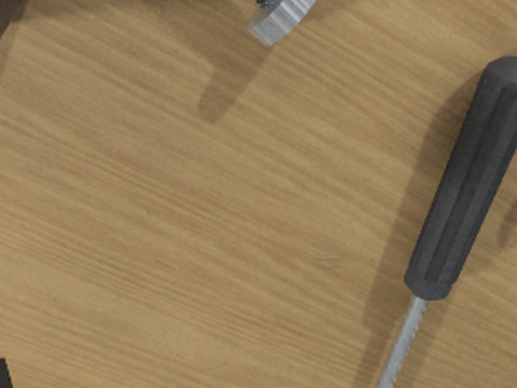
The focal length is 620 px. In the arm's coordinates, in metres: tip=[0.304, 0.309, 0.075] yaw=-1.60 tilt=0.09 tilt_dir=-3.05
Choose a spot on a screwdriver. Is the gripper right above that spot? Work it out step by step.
Screwdriver: pixel (463, 197)
Where the gripper would land: (286, 169)
Error right in the picture ≈ 0.049 m
Error up in the picture ≈ -0.001 m
Picture right, in the arm's axes = (cos(yaw), sin(yaw)) = (cos(-1.60), sin(-1.60)) = (-0.029, -1.000)
Picture up, in the arm's axes = (-sin(yaw), cos(yaw)) = (1.000, -0.029)
Move = error right * picture right + error up * picture up = 0.049 * (-0.029, -1.000) + (-0.001) * (1.000, -0.029) = (-0.002, -0.049) m
Goal = tip + move = (0.304, 0.309) + (-0.002, -0.049) = (0.302, 0.260) m
Length of the move = sqrt((-0.002)^2 + (-0.049)^2) = 0.049 m
Lined up (within 0.02 m)? 0.049 >= 0.02, so no
